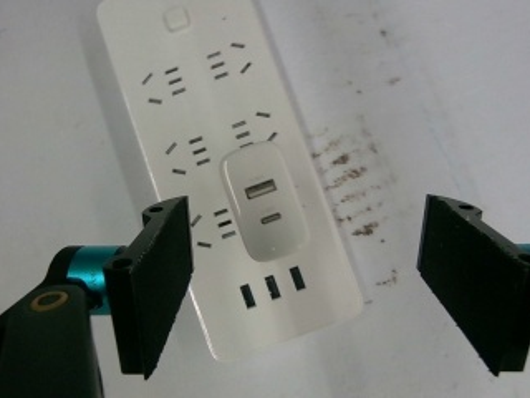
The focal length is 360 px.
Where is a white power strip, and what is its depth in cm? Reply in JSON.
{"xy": [274, 286], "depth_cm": 19.1}
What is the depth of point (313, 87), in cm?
22.7
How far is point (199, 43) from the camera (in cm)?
20.1
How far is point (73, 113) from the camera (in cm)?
23.0
